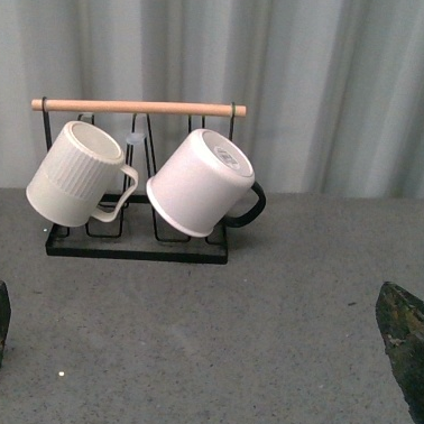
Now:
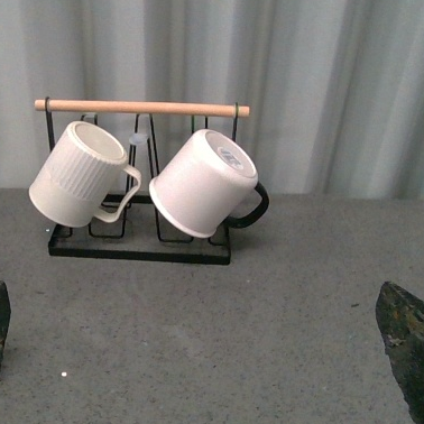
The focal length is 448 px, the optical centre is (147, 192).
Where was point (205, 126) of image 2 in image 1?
[202, 125]
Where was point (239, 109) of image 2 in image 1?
[236, 108]
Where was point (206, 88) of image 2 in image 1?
[203, 87]
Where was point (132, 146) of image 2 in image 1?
[129, 146]
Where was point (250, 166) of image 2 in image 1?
[247, 165]
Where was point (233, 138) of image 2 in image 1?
[230, 137]
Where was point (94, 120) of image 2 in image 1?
[91, 120]
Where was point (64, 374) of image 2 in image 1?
[61, 373]
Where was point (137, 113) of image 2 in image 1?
[134, 113]
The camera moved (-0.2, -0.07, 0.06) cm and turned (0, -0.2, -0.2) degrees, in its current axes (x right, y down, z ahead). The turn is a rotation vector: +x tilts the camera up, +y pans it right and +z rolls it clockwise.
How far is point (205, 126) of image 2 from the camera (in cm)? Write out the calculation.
In image 1: (202, 125)
Lens distortion: small
Corrected for the turn = (202, 125) rotated by (0, 0.2, 0.2) degrees = (204, 125)
Shift in x = 204 - 205 = -1 px, too small to triangulate
Estimated depth ~ 54.9 cm
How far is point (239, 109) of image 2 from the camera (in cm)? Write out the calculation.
In image 1: (236, 108)
Lens distortion: small
Corrected for the turn = (236, 108) rotated by (0, 0.2, 0.2) degrees = (238, 108)
Shift in x = 238 - 239 = -1 px, too small to triangulate
Estimated depth ~ 50.2 cm
